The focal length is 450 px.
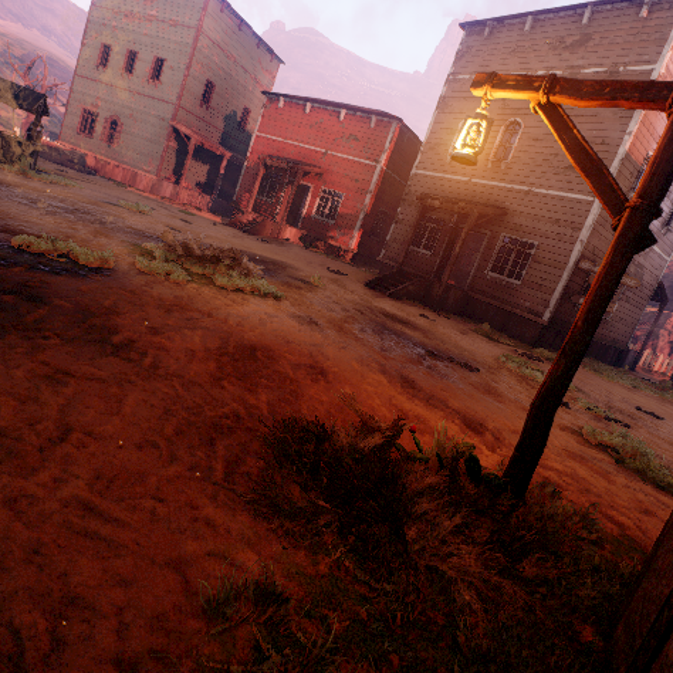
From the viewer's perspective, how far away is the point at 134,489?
2.16 metres

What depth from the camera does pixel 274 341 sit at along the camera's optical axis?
5.37 metres

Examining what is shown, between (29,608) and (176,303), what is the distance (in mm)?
4245

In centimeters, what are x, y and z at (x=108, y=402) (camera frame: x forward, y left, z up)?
(280, 141, -40)

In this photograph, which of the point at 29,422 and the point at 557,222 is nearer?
the point at 29,422

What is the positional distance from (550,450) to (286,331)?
11.2ft

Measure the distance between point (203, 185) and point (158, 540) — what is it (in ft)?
96.1

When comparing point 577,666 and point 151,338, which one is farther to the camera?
point 151,338

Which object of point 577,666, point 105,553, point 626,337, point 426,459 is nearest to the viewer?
point 105,553

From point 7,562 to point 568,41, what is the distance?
19475 mm

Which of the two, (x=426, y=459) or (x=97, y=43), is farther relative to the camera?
(x=97, y=43)

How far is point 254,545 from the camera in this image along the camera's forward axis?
2.10 meters

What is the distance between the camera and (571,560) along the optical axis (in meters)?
2.73

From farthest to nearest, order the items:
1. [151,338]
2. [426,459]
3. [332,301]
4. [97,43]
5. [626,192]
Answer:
[97,43], [626,192], [332,301], [151,338], [426,459]

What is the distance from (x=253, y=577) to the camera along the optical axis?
1.91 meters

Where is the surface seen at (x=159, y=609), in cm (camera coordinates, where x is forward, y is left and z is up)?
(162, 62, -94)

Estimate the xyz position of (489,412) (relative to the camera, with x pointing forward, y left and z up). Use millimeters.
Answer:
(5766, -1896, -932)

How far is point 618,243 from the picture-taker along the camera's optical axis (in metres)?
3.03

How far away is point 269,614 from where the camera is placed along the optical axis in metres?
1.70

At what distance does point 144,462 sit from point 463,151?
10.8 feet

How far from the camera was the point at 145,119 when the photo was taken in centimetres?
2464

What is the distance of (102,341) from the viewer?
3.61 meters

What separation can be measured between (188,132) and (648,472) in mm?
25134
